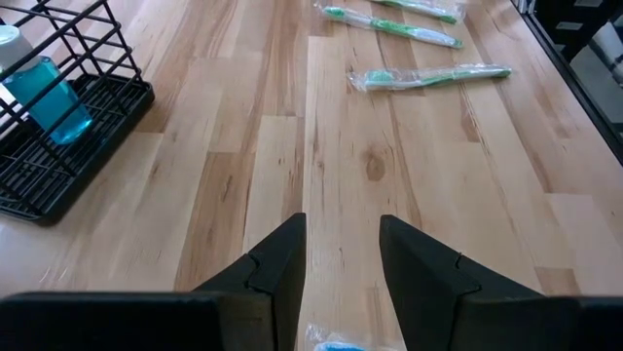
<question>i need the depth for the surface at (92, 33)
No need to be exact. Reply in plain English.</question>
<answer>About 15 inches.</answer>
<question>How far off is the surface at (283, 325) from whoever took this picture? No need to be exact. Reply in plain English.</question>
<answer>About 3 inches.</answer>
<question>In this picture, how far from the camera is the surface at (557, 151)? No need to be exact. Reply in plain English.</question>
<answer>12 inches or so.</answer>
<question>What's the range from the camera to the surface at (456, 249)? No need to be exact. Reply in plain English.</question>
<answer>It's roughly 10 inches from the lens.</answer>
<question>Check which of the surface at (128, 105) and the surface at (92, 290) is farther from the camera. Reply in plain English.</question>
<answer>The surface at (128, 105) sits farther back.</answer>
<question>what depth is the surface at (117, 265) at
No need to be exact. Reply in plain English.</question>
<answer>Maybe 9 inches.</answer>
